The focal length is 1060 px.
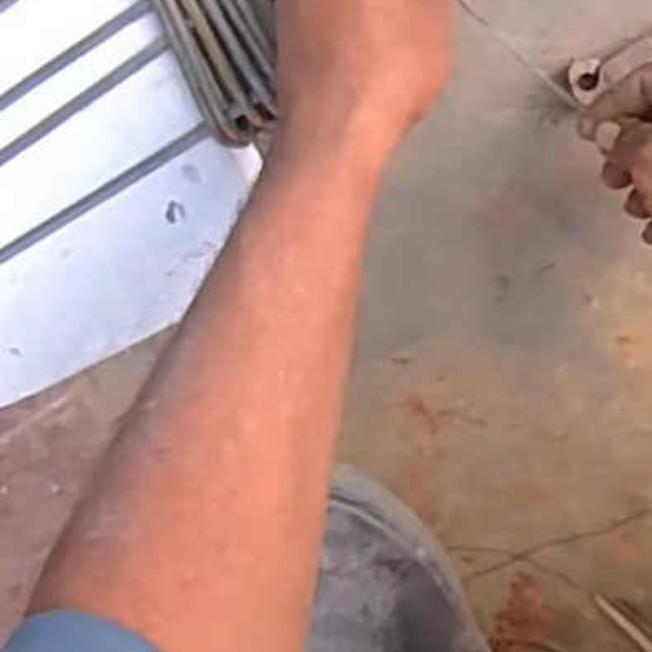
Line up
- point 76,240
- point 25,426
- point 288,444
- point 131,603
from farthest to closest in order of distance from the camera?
point 25,426 → point 76,240 → point 288,444 → point 131,603

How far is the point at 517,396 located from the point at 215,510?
0.33 metres

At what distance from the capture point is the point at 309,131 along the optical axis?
0.42m

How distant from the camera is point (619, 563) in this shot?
25.32 inches

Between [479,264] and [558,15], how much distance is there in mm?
155

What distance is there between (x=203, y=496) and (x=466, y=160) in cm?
34.0

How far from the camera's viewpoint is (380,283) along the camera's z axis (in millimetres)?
644

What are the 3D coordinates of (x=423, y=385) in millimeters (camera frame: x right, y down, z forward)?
(59, 35, 650)

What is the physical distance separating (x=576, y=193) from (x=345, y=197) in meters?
0.26

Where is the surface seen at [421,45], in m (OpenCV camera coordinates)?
(0.042, -0.123, 0.456)

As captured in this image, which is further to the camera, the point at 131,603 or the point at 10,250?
the point at 10,250

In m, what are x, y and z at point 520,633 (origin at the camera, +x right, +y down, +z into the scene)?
(0.117, 0.183, 0.657)

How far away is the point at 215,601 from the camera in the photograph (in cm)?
34.8

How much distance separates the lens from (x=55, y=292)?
608 millimetres

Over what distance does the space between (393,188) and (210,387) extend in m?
0.29

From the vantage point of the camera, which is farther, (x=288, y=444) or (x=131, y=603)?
(x=288, y=444)

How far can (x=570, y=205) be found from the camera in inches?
24.70

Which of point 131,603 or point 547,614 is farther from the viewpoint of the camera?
point 547,614

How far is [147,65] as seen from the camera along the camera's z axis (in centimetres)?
57.5

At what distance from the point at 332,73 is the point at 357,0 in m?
0.04

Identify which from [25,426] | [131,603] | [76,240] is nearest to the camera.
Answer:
[131,603]

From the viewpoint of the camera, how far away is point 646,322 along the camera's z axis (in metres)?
0.63

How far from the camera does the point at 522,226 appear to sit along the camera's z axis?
635mm
